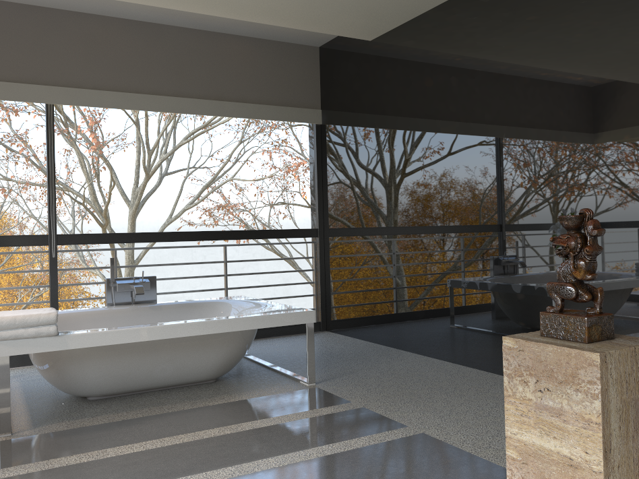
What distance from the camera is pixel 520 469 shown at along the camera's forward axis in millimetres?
1775

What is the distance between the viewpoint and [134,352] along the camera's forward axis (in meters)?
3.71

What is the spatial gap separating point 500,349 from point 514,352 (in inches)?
101

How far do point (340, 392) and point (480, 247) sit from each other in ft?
4.81

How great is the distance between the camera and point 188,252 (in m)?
7.19

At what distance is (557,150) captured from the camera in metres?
3.74

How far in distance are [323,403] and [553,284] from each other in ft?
7.05

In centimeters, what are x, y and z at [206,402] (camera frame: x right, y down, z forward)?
(-70, 101, 371)

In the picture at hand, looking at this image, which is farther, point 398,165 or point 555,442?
point 398,165

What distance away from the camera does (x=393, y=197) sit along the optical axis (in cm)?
522

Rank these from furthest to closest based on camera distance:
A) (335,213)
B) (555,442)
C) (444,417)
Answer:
(335,213) → (444,417) → (555,442)

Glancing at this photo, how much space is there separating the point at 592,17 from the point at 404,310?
268 cm

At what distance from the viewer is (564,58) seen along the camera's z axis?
12.0 feet

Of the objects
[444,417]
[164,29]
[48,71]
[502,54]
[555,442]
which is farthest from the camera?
[164,29]

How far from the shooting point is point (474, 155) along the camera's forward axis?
436cm

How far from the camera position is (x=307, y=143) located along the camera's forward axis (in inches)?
340

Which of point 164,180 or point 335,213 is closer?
point 335,213

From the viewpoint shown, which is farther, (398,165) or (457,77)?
(398,165)

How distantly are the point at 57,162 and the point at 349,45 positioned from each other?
3480 millimetres

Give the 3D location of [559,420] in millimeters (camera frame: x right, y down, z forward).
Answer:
(655, 494, 1648)

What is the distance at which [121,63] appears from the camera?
208 inches

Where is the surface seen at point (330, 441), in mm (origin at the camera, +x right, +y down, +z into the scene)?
(54, 993, 2958)

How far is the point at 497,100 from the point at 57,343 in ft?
10.5
